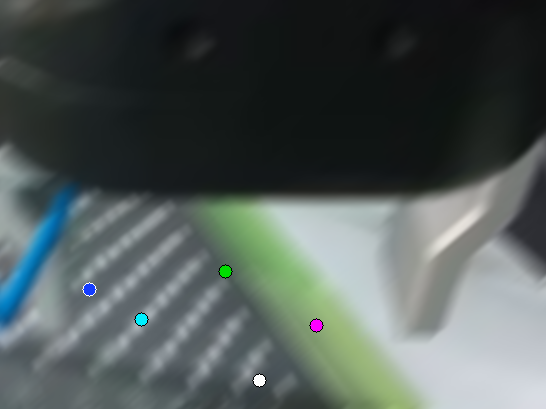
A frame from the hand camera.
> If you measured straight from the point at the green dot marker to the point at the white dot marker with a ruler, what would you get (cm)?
The estimated distance from the point at the white dot marker to the point at the green dot marker is 7.8 centimetres.
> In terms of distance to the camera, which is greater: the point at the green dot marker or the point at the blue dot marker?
Of the two, the point at the green dot marker and the point at the blue dot marker, the farther is the point at the green dot marker.
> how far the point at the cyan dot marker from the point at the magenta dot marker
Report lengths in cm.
A string stretched from the point at the cyan dot marker to the point at the magenta dot marker would measure 9.6 centimetres.
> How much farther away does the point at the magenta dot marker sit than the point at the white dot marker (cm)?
The point at the magenta dot marker sits deeper in the scene than the point at the white dot marker, by 6.5 centimetres.
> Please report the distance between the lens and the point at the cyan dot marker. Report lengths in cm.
The estimated depth of the point at the cyan dot marker from the camera is 33.6 centimetres.
